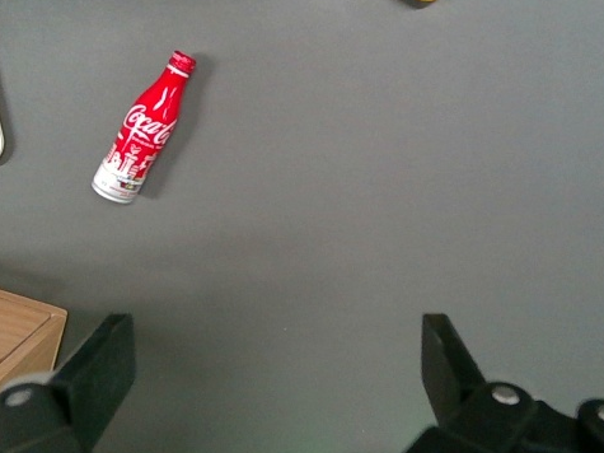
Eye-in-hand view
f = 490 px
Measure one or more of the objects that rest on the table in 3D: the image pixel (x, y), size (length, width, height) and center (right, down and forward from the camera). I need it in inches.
red coca-cola bottle: [146, 127], [7.5, 2.0, 1.7], [-7.1, -4.6, 22.5] in

